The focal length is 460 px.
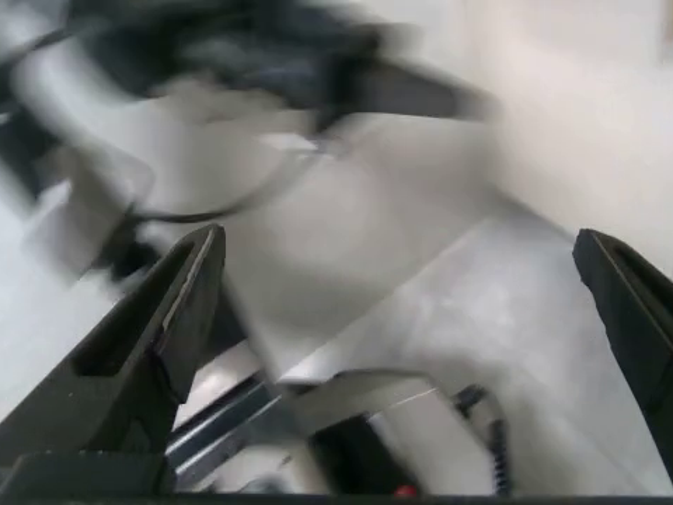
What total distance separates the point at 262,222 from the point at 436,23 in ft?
1.372

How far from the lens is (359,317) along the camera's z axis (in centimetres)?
105.5

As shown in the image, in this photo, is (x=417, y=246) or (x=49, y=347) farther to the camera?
(x=417, y=246)

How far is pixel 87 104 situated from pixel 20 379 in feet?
1.416

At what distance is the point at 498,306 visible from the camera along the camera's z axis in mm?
909

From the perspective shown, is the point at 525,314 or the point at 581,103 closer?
the point at 581,103

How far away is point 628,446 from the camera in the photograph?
0.678 meters

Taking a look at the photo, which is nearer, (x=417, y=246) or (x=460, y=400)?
(x=460, y=400)

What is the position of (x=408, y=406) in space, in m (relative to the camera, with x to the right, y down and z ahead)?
(0.100, 0.211, 0.624)

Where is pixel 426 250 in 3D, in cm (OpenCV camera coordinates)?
(20.6, -0.5, 102.5)

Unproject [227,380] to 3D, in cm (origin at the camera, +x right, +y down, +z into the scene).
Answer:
(-12.1, 14.5, 52.8)

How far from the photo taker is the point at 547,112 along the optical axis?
1.970 feet

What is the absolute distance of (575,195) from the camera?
673 mm

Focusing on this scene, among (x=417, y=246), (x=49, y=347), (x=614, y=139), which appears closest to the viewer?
(x=614, y=139)

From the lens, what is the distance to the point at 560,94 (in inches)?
21.80

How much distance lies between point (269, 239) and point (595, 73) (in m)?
0.554

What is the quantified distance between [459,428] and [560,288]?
1.411 ft

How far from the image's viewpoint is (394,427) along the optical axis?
602 mm

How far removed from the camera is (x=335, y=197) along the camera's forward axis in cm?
84.1

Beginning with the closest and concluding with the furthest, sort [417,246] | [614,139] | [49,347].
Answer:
[614,139] → [49,347] → [417,246]

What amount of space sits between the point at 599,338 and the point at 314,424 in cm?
52.8

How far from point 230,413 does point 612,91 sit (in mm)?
547

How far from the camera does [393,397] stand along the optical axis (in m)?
0.640
